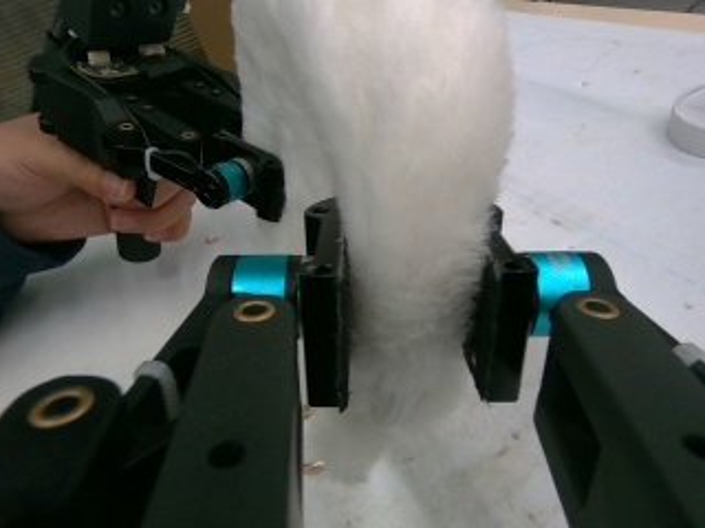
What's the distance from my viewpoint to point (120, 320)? 10.9 in
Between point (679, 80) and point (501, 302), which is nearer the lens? point (501, 302)
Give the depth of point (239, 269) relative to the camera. 3.6 in
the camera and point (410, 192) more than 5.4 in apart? no
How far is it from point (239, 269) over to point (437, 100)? 1.9 in
